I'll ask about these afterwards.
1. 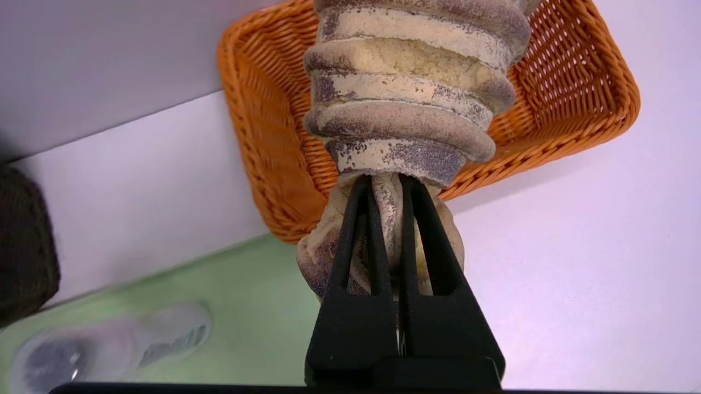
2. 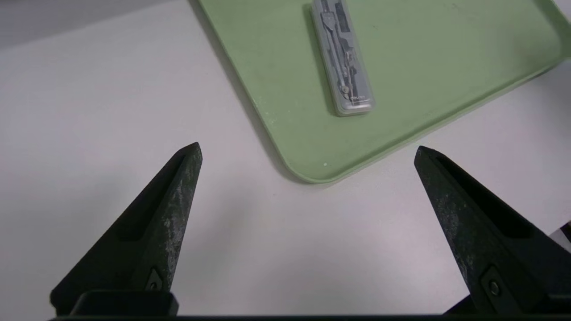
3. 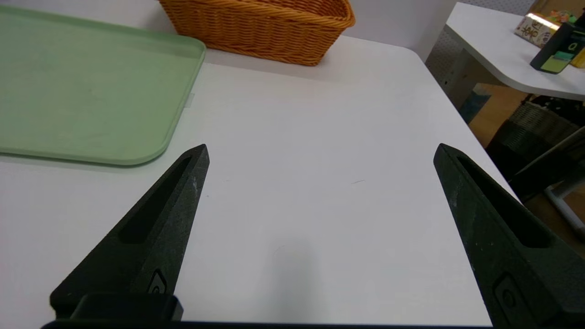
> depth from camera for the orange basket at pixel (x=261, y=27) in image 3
around 41.8 centimeters
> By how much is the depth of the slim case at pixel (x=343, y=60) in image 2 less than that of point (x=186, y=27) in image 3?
16.3 centimeters
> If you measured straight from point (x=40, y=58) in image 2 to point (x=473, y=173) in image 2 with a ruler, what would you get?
around 40.3 centimeters
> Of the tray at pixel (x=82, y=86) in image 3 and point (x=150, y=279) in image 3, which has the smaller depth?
point (x=150, y=279) in image 3
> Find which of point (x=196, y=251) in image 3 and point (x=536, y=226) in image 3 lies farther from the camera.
point (x=196, y=251) in image 3
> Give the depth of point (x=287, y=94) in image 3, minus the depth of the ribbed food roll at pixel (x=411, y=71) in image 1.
32.2 centimeters
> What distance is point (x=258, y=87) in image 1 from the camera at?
around 31.7 centimeters
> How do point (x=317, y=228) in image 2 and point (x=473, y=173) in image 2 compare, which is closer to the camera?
point (x=317, y=228) in image 2
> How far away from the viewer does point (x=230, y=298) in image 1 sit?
around 33.2 centimeters
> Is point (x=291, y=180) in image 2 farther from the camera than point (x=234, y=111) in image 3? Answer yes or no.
no
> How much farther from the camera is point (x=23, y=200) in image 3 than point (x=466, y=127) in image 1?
14.5 centimeters
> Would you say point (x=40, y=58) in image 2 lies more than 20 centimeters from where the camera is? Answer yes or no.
yes
